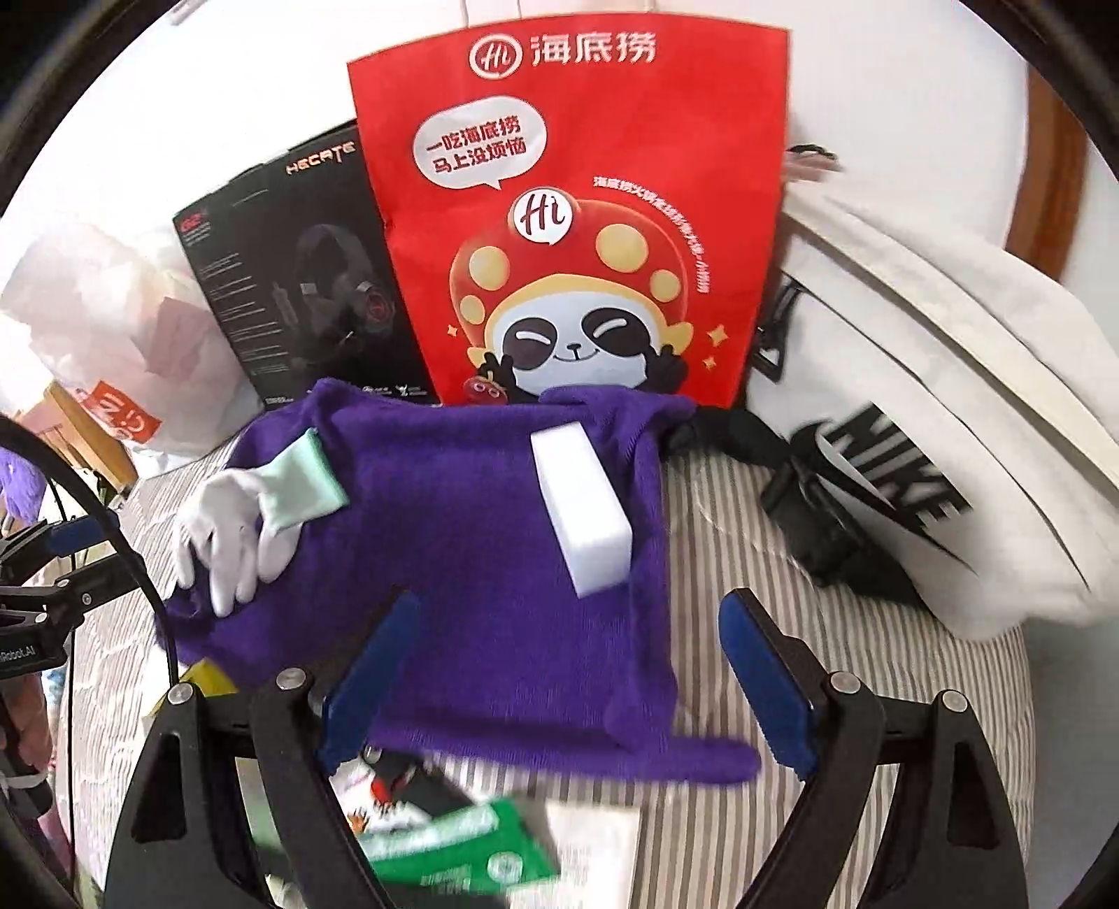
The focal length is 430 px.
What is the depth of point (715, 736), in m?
0.16
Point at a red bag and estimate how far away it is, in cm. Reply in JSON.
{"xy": [585, 175], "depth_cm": 18.3}
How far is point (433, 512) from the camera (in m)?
0.27
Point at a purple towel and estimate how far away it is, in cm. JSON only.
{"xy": [526, 673], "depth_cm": 20.5}
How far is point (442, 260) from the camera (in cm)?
23.3
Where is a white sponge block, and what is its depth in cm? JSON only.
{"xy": [585, 509], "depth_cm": 20.4}
